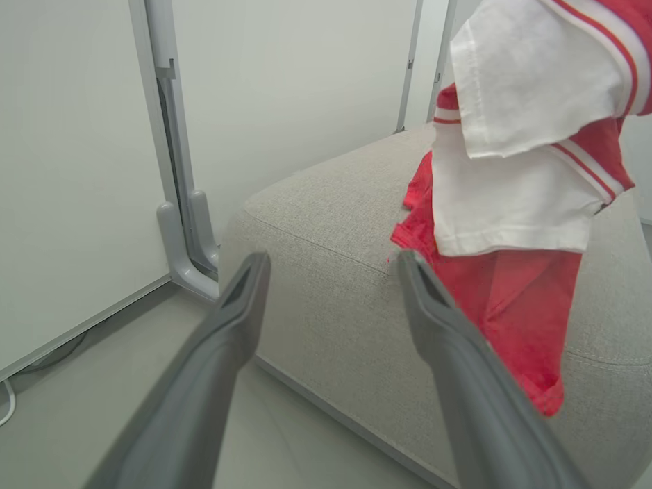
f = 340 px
**Not the pixel distance, the real one: how far is the spot at (248,87) from the spot at (176,169)? I need it in cm.**
25.1

**Can you tell how far the spot at (322,400) is from the camera? I need it in cm.**
50.9

**what is distance of the spot at (176,169) to the camera
I need it in cm.**
72.5

